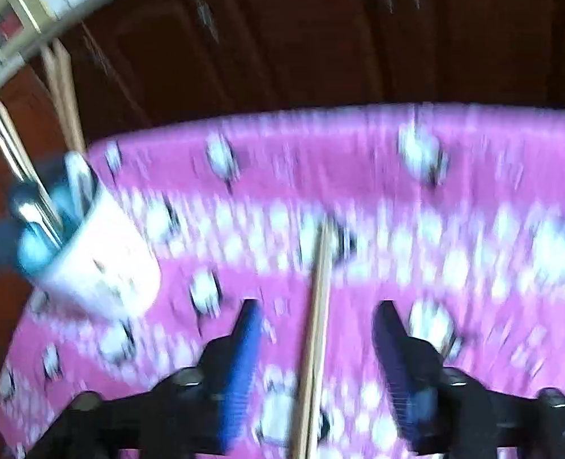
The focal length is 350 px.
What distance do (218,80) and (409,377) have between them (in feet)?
2.865

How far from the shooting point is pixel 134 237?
12.10 inches

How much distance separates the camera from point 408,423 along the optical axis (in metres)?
0.068

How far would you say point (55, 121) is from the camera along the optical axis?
1046 millimetres

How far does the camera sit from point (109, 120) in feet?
3.453

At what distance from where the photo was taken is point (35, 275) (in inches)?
8.95

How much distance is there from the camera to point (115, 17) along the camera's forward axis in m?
0.702

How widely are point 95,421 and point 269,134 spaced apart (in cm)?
28.8

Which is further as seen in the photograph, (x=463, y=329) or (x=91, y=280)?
(x=91, y=280)

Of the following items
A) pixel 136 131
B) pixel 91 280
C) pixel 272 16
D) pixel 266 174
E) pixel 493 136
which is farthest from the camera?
pixel 136 131

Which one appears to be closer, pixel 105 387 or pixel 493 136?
pixel 493 136

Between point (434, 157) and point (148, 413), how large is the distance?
0.252 meters

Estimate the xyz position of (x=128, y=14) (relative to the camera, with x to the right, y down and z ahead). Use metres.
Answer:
(-0.395, -0.529, 0.690)

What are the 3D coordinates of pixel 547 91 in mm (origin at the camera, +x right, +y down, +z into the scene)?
(565, -298, 551)

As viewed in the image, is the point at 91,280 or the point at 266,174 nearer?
the point at 91,280

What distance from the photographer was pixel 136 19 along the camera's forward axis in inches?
27.64

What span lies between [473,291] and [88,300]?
30.6 cm

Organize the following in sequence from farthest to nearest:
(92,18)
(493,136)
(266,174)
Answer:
(92,18) → (266,174) → (493,136)

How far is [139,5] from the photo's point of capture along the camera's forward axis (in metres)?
0.667

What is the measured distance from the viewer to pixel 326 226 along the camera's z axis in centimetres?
29.0

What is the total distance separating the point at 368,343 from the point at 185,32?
78.8cm

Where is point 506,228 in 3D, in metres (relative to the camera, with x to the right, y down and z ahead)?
(0.163, 0.000, 0.218)

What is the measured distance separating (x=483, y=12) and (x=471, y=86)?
18.0 centimetres
